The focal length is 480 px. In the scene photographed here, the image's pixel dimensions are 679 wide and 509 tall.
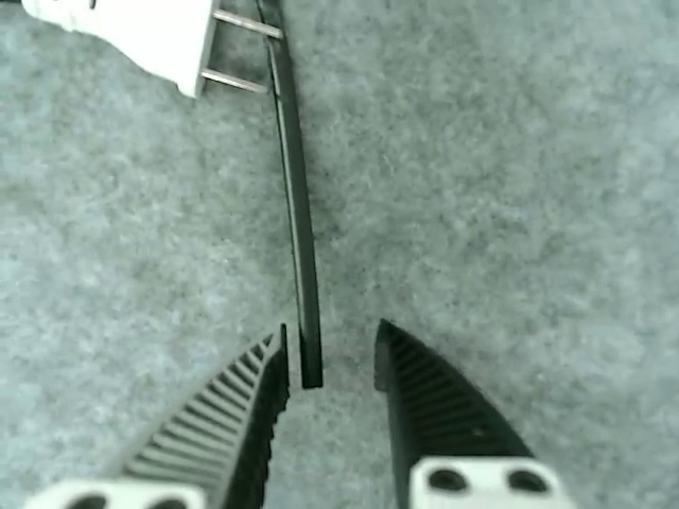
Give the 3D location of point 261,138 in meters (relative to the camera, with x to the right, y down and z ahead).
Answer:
(-0.015, -0.024, 0.103)

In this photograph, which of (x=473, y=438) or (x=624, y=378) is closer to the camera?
(x=473, y=438)

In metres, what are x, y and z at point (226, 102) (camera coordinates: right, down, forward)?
(-0.021, -0.031, 0.101)

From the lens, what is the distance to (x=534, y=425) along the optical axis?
0.13 meters

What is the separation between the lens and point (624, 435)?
13.1 centimetres

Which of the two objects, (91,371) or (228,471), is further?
(91,371)

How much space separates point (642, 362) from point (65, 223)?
14.4cm

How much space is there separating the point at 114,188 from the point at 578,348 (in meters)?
0.12

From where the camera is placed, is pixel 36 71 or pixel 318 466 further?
pixel 318 466

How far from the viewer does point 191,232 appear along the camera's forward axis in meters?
0.11

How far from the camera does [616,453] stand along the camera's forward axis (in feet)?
0.43

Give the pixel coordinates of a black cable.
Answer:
(300, 211)

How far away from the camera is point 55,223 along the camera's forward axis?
11.0 cm

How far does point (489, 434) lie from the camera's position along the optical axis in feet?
0.28

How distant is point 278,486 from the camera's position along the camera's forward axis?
0.14 meters

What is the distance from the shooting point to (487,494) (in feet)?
0.23

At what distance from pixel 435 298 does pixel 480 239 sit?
0.02m

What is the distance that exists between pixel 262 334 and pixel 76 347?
0.05 meters
